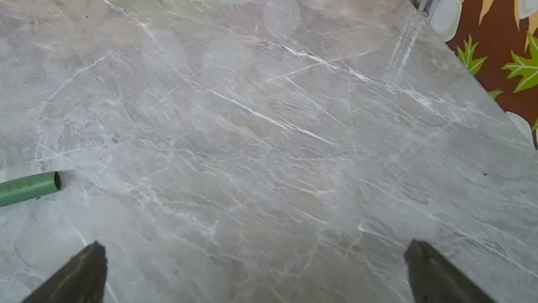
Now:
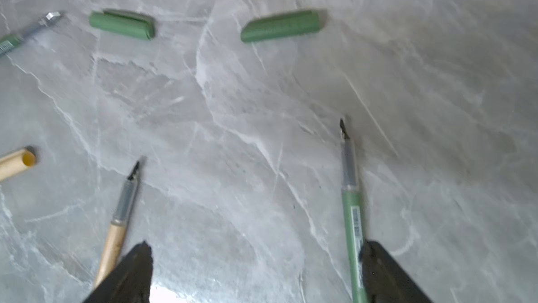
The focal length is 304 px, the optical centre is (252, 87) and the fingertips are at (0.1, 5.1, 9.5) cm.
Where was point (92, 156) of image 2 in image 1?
out of view
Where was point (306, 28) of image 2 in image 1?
[38, 190]
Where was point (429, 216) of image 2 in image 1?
out of view
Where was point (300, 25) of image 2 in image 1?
[31, 188]
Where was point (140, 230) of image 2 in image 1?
out of view
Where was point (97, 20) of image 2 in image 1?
out of view
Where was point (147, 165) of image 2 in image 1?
out of view
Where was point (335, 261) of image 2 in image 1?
out of view
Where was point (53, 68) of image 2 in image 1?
out of view
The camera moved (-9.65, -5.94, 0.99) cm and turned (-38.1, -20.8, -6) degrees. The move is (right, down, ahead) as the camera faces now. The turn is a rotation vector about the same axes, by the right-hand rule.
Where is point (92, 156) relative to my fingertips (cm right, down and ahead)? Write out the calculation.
Match in image 1: out of view, so can't triangulate
Estimated depth ≈ 24.6 cm
Right of the camera ≈ -13.0 cm
Down from the camera ≈ 5.2 cm
From the fingertips = (right, down, depth) - fingertips = (-13.0, 5.2, 24.6) - (0.1, 5.1, 9.5) = (-13.1, 0.1, 15.1) cm
Between the fingers? no
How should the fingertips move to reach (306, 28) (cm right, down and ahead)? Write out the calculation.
Match in image 1: (38, 190)
Lens distortion: small
Without the rotation = (38, 190) rotated by (38.1, 20.8, 6) degrees = (176, -37)
Parallax in x = 176 - 306 = -130 px
Pixels from centre = 176 - 252 = -76 px
Depth = (focal length * move right - pixels from centre * move ahead) / parallax = (304 * (-9.65) - (-76) * 0.99) / (-130) = (-2933.6 - (-75.24)) / (-130) = -2858.36 / (-130) = 22.0 cm
Right of the camera ≈ 3.9 cm
Down from the camera ≈ -4.0 cm
From the fingertips = (right, down, depth) - fingertips = (3.9, -4.0, 22.0) - (0.1, 5.1, 9.5) = (3.8, -9.1, 12.5) cm
Between the fingers? no
